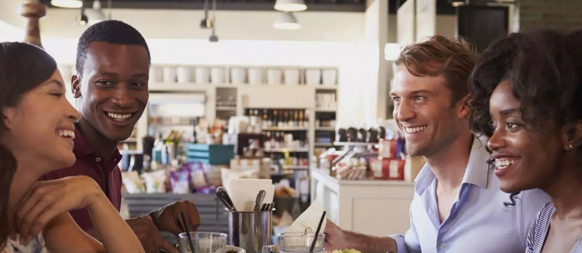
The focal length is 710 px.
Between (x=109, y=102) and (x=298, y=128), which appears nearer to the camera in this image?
(x=109, y=102)

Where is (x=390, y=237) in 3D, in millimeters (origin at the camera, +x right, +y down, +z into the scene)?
(332, 370, 2353)

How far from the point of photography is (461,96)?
2281mm

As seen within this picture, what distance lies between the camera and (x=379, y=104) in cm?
1094

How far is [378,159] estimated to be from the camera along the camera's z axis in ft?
19.5

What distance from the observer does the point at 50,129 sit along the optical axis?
144 cm

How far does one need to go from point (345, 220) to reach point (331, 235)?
3.67m

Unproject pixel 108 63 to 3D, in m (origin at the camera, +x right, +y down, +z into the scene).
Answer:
(-0.57, -0.20, 2.19)

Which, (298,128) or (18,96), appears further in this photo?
(298,128)

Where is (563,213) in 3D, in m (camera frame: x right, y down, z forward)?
(0.59, 0.19, 1.54)

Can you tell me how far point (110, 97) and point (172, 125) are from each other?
1034cm

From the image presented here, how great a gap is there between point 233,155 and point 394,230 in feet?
4.99

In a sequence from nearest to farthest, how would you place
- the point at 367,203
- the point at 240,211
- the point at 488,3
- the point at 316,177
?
the point at 240,211
the point at 367,203
the point at 316,177
the point at 488,3

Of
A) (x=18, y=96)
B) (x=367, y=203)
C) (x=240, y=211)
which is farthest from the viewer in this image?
(x=367, y=203)

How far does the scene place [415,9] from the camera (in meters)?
11.2

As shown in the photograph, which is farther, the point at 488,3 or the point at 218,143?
the point at 488,3

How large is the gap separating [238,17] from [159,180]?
7.01 meters

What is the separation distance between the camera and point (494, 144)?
1505 mm

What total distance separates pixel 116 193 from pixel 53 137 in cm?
103

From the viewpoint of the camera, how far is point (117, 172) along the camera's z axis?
250 centimetres

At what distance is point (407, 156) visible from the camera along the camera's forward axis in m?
6.04

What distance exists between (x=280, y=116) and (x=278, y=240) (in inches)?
441

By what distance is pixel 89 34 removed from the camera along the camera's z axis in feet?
7.40
